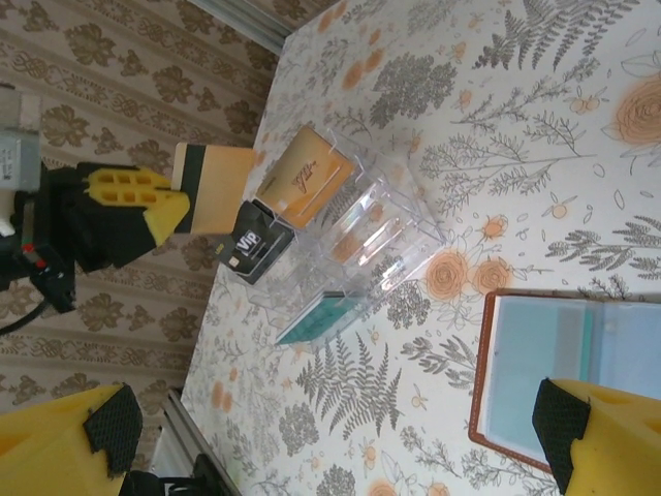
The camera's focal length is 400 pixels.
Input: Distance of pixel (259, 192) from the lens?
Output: 38.5cm
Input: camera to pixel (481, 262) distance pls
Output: 30.7cm
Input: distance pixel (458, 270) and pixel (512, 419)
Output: 11.6cm
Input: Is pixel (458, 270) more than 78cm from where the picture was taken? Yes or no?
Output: no
